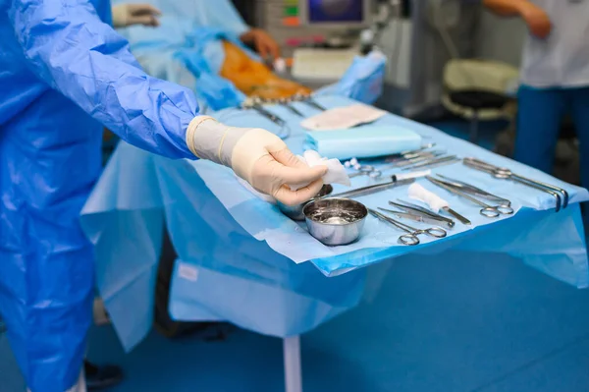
farther object (the white latex glove at 255,159 | the metal forceps at 519,180): metal forceps
width of the small metal bowl at 335,220 (metres): 0.09
